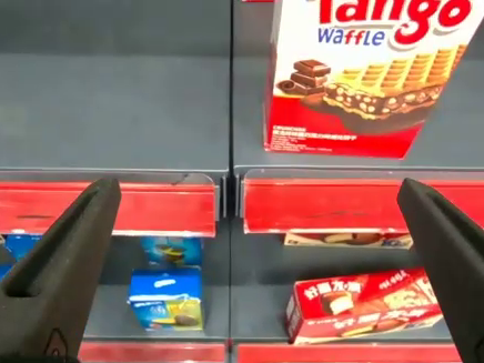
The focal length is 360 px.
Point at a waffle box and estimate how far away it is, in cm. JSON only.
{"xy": [366, 53], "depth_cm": 18.5}
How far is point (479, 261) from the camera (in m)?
0.087
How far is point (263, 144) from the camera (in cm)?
25.5
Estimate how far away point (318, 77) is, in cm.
19.9
